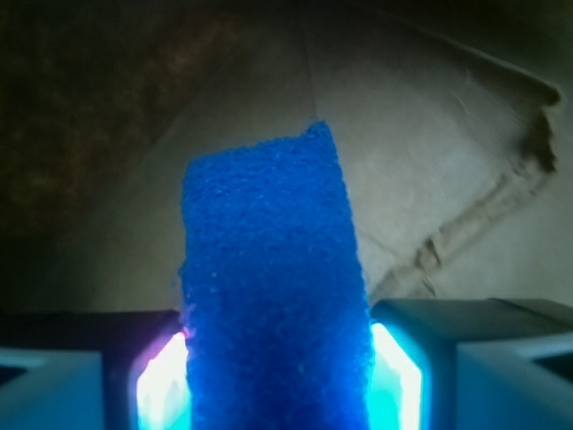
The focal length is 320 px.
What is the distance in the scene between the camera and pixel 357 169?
3.68 inches

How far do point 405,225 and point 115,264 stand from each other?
86 mm

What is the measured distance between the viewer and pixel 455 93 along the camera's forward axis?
95 millimetres

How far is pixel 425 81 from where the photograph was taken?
0.10 meters

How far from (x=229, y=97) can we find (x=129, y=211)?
47 millimetres

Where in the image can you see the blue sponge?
(270,292)

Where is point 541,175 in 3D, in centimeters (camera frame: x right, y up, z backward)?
(6.9, 1.1, -8.6)

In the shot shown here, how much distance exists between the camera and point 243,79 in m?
0.10

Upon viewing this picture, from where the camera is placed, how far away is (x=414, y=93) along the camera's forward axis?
0.314 ft

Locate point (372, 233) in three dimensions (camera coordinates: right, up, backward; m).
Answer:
(0.024, -0.005, -0.091)

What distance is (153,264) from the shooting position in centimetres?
9.4

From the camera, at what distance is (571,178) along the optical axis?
8.4 cm

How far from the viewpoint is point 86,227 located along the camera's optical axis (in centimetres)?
9.8

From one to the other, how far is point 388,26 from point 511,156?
0.05 m

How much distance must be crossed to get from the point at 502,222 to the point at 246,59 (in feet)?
0.29
